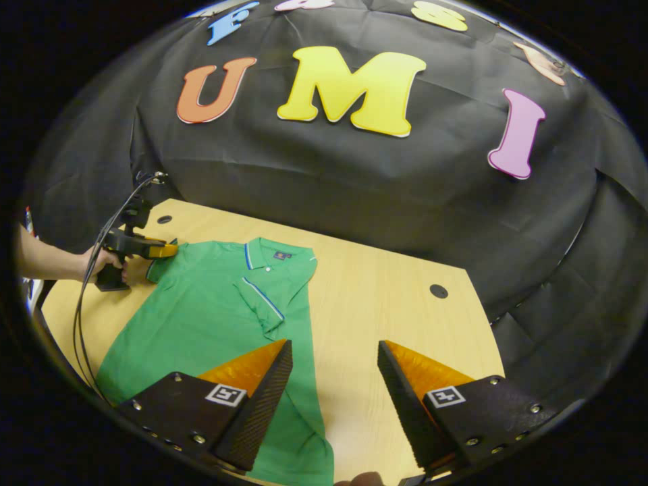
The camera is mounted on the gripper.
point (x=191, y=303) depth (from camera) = 0.323 metres
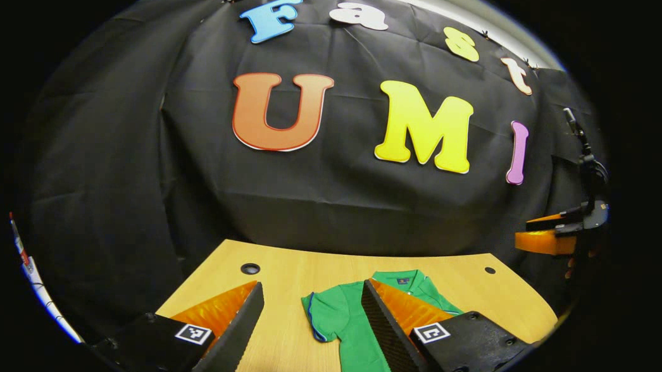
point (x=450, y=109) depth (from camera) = 0.555 metres
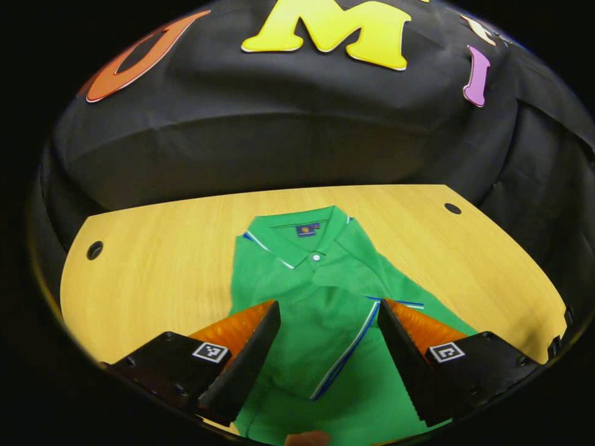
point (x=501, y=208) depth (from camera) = 0.484 metres
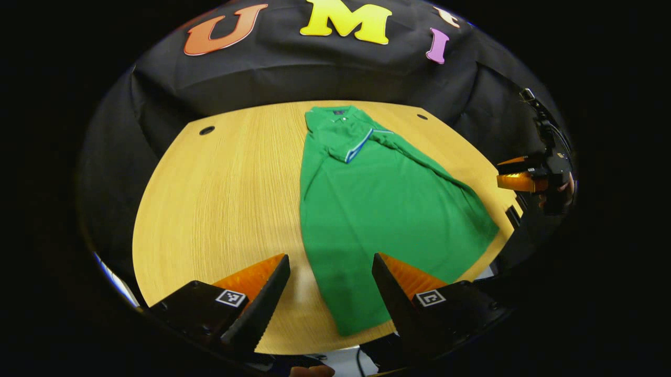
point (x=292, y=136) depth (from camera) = 0.342 metres
